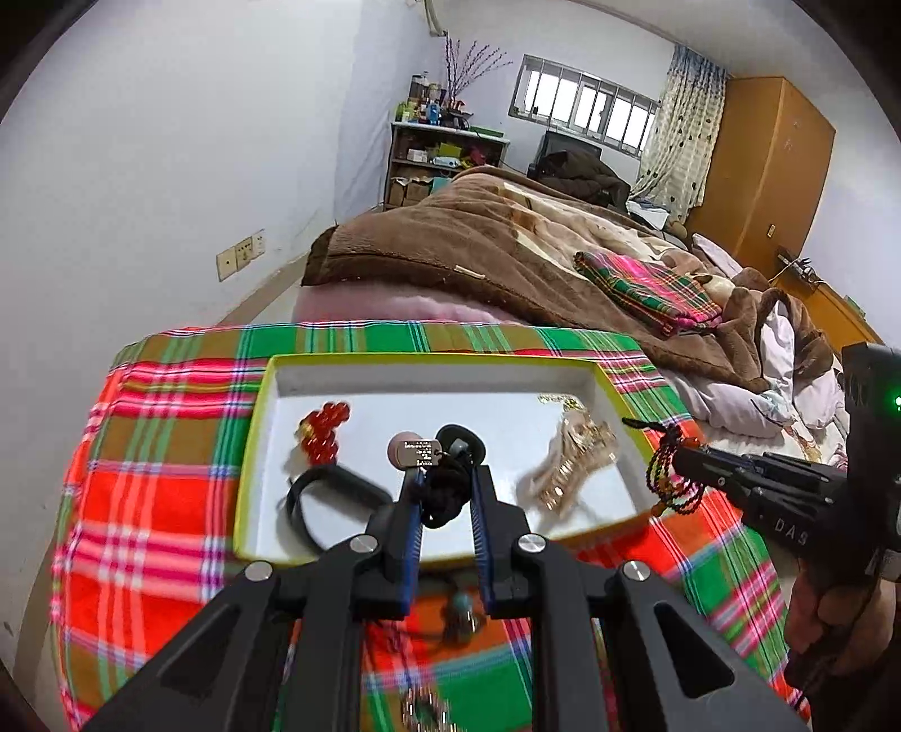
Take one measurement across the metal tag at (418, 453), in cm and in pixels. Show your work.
Actual size ≈ 1.6 cm
Edge pixels: (396, 455), (442, 452)
Size in pixels = √((442 − 396)² + (455 − 452)²) = 46 px
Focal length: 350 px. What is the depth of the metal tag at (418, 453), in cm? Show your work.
Depth = focal length × actual size / size in pixels = 350 × 1.6 / 46 = 12.2 cm
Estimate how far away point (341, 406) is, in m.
0.208
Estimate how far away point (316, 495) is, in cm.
19.4
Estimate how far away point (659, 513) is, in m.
0.198
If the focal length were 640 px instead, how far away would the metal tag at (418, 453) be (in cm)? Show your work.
Depth = focal length × actual size / size in pixels = 640 × 1.6 / 46 = 22.3 cm
